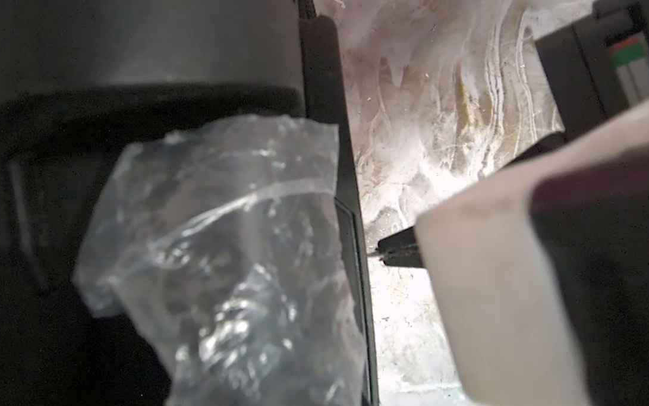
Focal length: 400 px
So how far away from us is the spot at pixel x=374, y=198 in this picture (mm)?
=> Approx. 279 millimetres
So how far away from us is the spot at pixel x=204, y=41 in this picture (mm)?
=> Approx. 58 millimetres
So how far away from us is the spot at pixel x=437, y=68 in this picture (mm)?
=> Approx. 268 millimetres
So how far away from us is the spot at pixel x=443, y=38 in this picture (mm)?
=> Approx. 265 millimetres
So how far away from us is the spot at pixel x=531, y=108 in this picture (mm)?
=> Approx. 279 millimetres
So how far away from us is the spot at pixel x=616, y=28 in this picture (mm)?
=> Approx. 111 millimetres
